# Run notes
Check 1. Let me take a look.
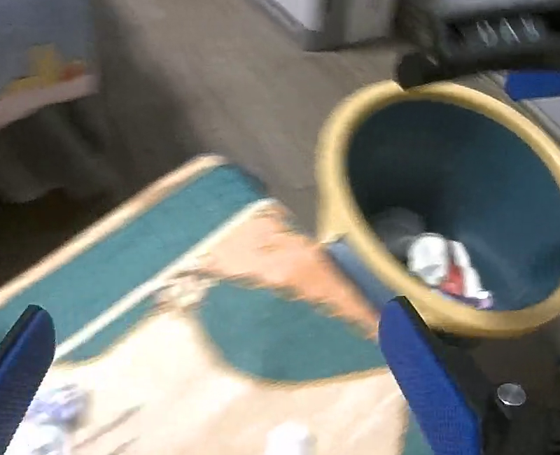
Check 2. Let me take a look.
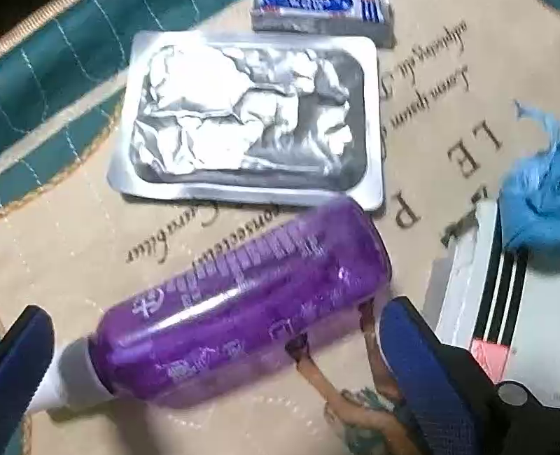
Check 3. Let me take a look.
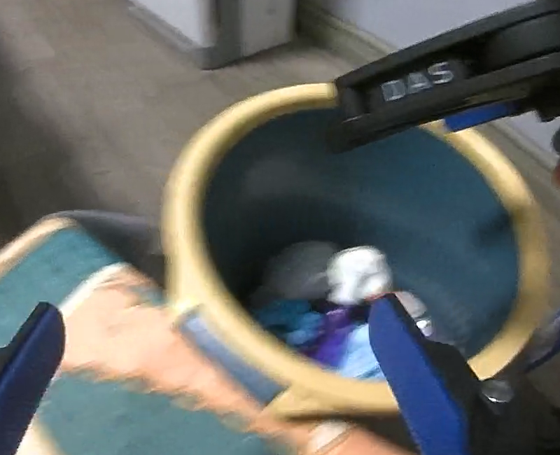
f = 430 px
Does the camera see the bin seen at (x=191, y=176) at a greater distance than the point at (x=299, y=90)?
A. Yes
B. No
B

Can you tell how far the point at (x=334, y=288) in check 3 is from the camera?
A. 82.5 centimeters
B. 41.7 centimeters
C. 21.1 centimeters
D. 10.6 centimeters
B

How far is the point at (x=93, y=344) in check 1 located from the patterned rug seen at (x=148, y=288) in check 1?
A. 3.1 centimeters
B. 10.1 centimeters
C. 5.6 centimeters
C

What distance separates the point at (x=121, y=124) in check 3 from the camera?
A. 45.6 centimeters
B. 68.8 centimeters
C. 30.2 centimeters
B

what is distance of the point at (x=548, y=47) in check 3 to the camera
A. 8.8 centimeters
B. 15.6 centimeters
A

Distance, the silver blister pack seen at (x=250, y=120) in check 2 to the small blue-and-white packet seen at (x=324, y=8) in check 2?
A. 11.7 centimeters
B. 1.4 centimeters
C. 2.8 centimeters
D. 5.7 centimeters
D

